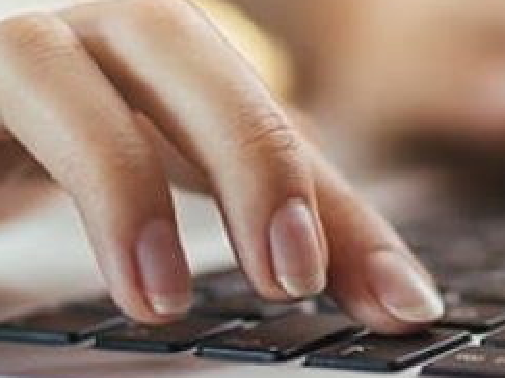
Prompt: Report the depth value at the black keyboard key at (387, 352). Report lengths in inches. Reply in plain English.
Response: The black keyboard key at (387, 352) appears at a camera distance of 11.0 inches.

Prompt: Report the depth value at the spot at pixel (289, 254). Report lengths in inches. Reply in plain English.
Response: The spot at pixel (289, 254) sits 11.3 inches from the camera.

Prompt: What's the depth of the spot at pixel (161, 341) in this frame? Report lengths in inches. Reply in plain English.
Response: Relative to the camera, the spot at pixel (161, 341) sits at a depth of 11.4 inches.

